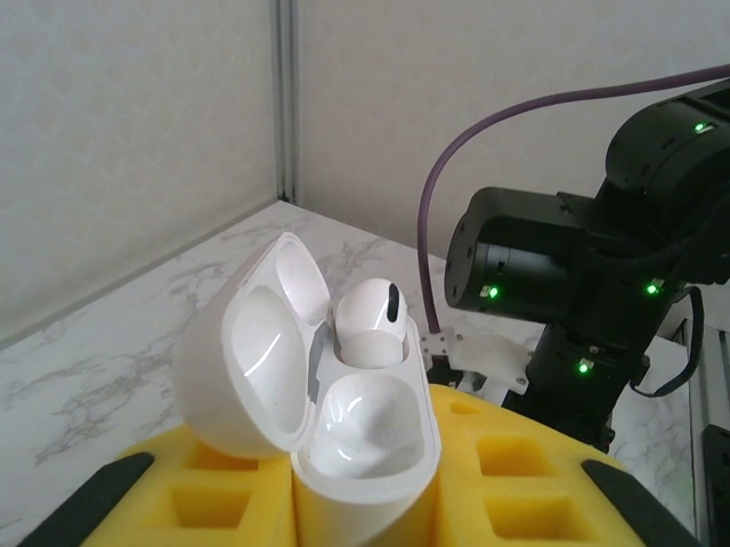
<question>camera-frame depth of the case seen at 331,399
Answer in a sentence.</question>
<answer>Along the camera's viewing axis, the case seen at 331,399 is 2.7in out.</answer>
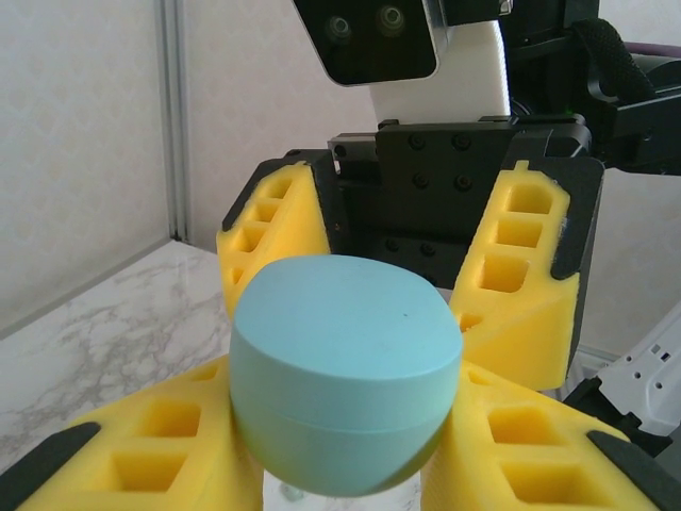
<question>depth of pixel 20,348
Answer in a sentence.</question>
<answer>Along the camera's viewing axis, pixel 20,348 is 21.7in out.</answer>
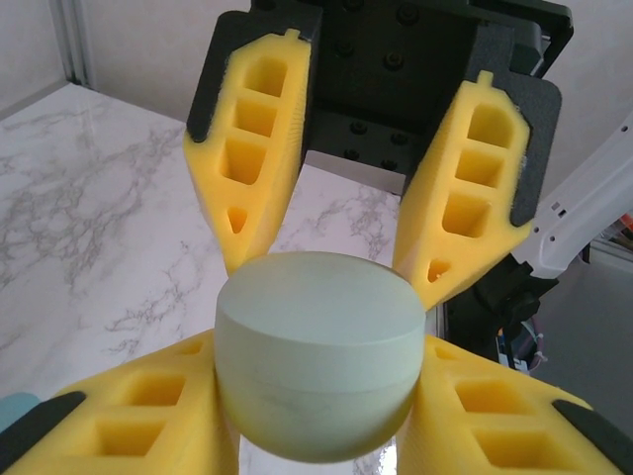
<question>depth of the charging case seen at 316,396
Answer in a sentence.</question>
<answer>Along the camera's viewing axis, the charging case seen at 316,396 is 2.3in out.</answer>
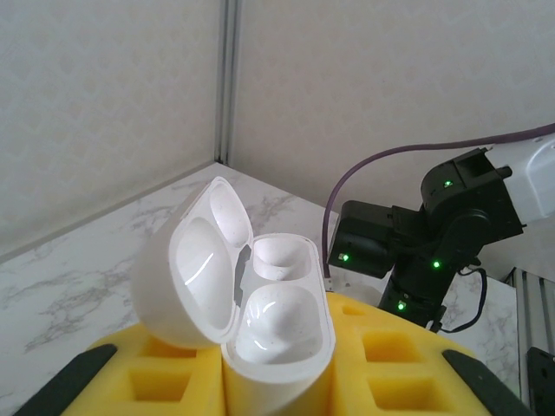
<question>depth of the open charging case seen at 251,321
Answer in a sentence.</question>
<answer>Along the camera's viewing axis, the open charging case seen at 251,321 is 2.7in out.</answer>
